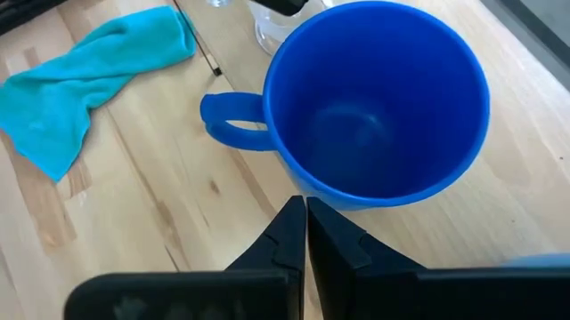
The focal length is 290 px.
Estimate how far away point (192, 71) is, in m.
0.388
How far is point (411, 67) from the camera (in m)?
0.139
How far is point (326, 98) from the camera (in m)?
0.173
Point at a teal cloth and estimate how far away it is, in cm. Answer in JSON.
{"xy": [143, 41], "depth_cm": 37.2}
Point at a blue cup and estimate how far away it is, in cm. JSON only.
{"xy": [370, 107], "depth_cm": 17.5}
